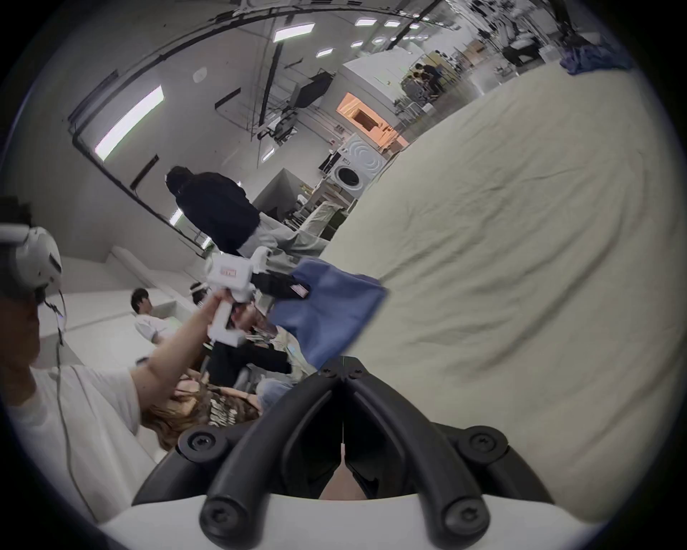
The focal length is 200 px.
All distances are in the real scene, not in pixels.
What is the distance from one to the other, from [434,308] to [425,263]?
9.4cm

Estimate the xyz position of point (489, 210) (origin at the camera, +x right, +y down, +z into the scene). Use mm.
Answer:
(216, -97, 242)

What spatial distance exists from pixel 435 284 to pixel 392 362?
11.9 cm

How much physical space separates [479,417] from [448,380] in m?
0.051

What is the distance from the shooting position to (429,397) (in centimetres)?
16.7

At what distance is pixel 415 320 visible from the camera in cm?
25.4

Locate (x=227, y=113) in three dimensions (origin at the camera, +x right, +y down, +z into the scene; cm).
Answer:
(-391.5, -547.7, 471.1)

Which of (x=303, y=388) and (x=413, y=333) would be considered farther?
(x=413, y=333)

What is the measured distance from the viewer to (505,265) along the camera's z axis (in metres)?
0.179

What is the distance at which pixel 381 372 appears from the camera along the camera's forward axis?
0.244 meters

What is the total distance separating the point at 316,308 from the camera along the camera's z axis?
404mm

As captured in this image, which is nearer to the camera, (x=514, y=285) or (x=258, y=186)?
(x=514, y=285)

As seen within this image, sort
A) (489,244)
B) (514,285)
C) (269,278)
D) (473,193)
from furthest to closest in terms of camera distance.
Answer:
1. (269,278)
2. (473,193)
3. (489,244)
4. (514,285)

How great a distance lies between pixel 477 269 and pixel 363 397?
0.215 metres

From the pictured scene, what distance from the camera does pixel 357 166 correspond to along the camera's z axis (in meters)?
2.567

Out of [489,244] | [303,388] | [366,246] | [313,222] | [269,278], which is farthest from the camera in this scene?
[313,222]

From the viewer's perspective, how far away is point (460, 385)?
0.148 metres

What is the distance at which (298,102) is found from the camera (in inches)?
202.96

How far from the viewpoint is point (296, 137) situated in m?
6.796

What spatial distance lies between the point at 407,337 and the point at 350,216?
2.895ft

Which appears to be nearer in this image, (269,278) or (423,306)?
(423,306)

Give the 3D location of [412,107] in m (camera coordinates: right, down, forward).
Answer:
(2.070, -5.040, 4.512)

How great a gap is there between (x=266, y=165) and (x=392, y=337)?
8.021 m
